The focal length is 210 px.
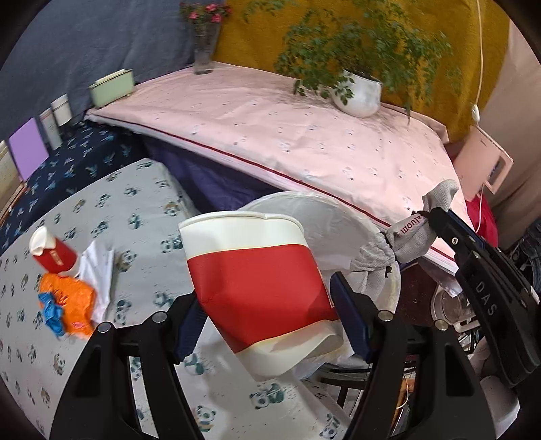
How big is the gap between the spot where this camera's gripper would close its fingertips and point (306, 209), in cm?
23.1

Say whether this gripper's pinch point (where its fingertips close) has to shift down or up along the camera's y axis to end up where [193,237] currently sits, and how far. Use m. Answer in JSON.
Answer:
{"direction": "up", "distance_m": 0.026}

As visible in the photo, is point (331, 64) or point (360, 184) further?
point (331, 64)

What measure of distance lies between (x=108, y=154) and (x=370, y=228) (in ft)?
2.618

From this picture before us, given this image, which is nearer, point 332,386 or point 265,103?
point 265,103

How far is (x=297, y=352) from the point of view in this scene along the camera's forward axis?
0.084 metres

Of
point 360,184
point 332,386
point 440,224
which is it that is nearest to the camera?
point 440,224

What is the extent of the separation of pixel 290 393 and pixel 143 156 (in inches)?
33.95

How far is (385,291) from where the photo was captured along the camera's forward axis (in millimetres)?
249

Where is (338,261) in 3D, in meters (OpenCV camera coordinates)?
(0.130, 0.081, 0.380)

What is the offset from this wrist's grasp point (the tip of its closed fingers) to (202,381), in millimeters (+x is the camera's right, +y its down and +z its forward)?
(-73, 138, 33)

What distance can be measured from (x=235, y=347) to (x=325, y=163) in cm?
33.7

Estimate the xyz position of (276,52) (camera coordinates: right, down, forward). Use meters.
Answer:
(0.022, -0.779, 0.741)

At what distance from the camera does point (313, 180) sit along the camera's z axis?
1.075 ft

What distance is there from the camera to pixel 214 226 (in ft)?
0.328

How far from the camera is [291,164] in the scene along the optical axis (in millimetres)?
340

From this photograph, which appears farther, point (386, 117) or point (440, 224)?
point (386, 117)

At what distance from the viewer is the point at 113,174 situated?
35.0 cm

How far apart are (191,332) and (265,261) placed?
50 mm

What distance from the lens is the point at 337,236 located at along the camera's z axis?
362mm

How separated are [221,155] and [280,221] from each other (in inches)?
11.63

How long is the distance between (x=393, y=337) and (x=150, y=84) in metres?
1.084

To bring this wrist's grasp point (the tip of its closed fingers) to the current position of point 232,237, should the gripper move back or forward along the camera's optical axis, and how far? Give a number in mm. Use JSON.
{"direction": "back", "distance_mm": 29}

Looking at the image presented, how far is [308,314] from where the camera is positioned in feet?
0.319

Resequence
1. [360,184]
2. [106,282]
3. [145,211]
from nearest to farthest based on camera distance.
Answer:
[106,282] → [145,211] → [360,184]

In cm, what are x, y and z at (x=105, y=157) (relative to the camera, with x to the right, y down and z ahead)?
(-57.5, -21.6, 52.8)

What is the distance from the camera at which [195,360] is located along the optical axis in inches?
6.98
